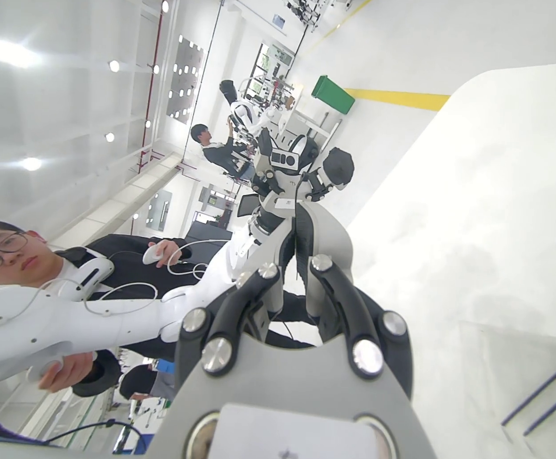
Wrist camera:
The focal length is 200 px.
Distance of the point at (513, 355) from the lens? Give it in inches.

7.7 inches

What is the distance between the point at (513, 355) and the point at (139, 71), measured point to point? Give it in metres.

7.672 metres

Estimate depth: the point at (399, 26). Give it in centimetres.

180.5 centimetres

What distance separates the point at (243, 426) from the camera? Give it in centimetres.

5.0 centimetres

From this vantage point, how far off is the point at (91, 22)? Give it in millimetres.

3861 millimetres

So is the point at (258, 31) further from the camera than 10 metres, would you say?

No

